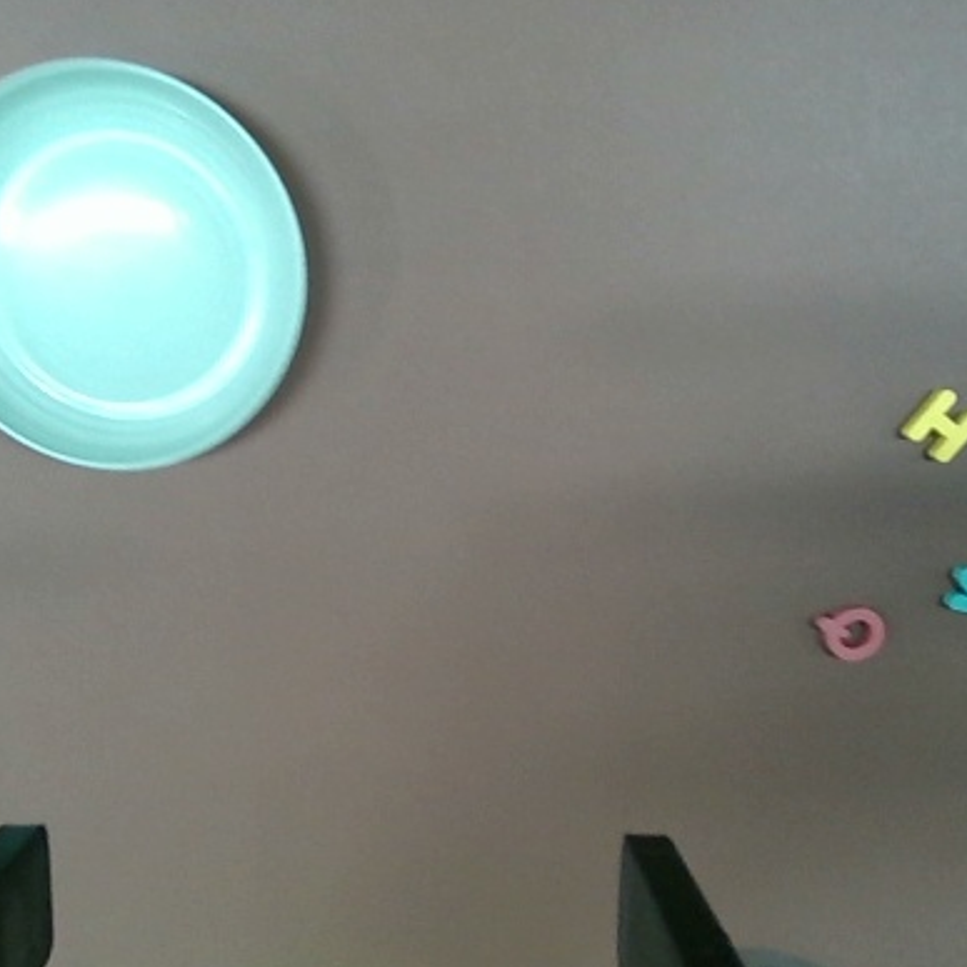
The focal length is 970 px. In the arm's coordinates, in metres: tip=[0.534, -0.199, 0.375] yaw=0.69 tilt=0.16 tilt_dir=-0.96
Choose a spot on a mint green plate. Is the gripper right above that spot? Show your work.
Mint green plate: at (108, 256)
Going straight down, the gripper lands at: (385, 457)
Error right in the image ~ -0.140 m
Error up in the image ~ 0.112 m
Image right, in the arm's axes = (cos(yaw), sin(yaw)) = (cos(0.69), sin(0.69)) = (0.771, 0.637)
Image up, in the arm's axes = (-sin(yaw), cos(yaw)) = (-0.637, 0.771)
Move = error right * image right + error up * image up = -0.140 * (0.771, 0.637) + 0.112 * (-0.637, 0.771) = (-0.179, -0.003) m
Goal = tip + move = (0.534, -0.199) + (-0.179, -0.003) = (0.355, -0.202) m
Length of the move = sqrt((-0.179)**2 + (-0.003)**2) = 0.179 m
Lined up (within 0.02 m)? 0.179 >= 0.02, so no
